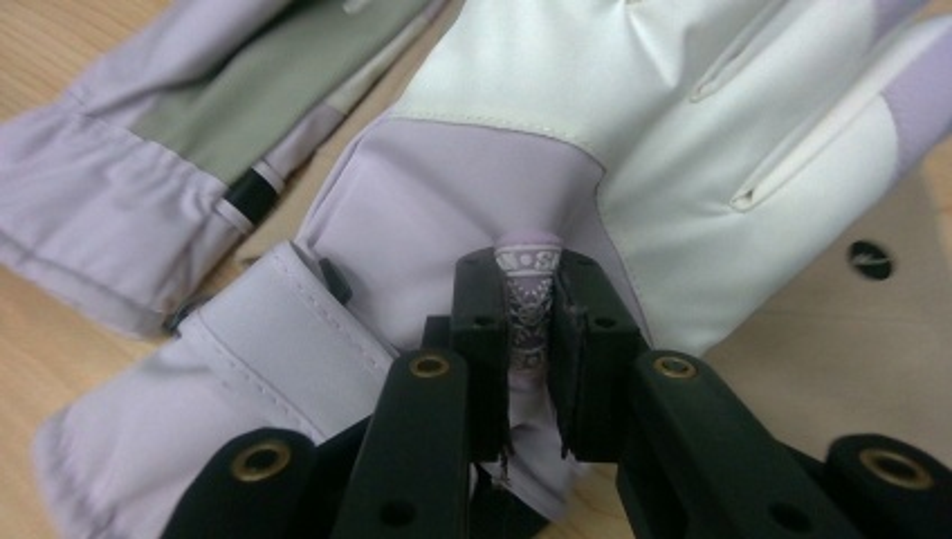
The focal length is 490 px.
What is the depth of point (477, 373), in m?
0.076
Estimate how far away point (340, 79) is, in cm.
21.0
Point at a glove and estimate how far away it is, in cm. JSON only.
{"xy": [147, 167], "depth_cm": 18.1}
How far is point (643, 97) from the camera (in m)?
0.084
